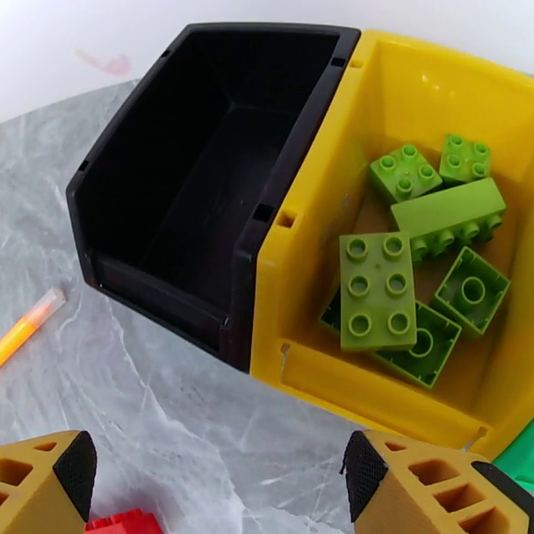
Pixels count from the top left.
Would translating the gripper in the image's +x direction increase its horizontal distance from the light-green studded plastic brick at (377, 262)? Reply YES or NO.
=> NO
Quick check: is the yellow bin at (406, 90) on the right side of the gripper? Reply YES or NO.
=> YES
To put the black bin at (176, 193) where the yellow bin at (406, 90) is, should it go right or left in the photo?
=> right
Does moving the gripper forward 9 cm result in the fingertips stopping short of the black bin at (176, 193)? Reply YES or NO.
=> YES
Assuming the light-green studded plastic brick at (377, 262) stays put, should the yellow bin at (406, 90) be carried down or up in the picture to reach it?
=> down
